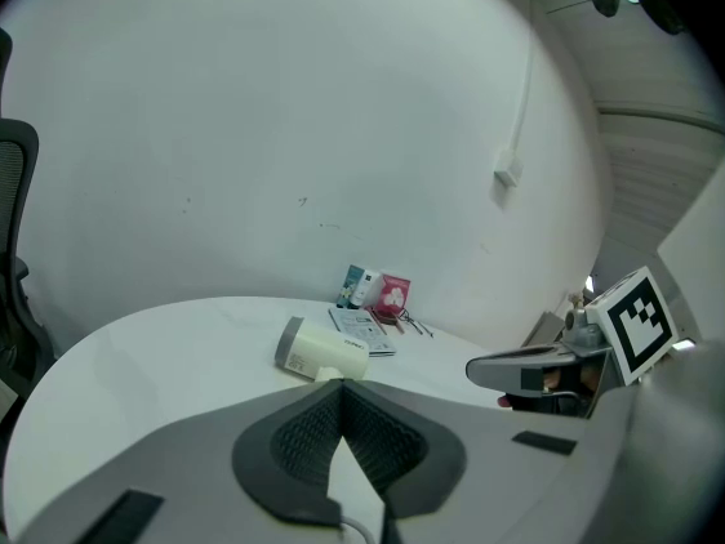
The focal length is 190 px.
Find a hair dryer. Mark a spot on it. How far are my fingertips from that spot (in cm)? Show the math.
Where the fingertips would meet: pixel (351, 375), depth ≈ 11.0 cm
Hair dryer: pixel (321, 352), depth ≈ 22.5 cm
Ahead = object depth − fingertip depth = 22.5 − 11.0 = 11.5 cm
Right of the fingertips ≈ -2.7 cm
Down from the fingertips ≈ 2.6 cm
Distance = √(ahead² + right² + down²) = √(11.5² + (-2.7)² + 2.6²) = 12.1 cm
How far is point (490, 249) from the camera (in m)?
0.56
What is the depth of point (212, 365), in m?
0.21
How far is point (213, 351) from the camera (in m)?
0.23
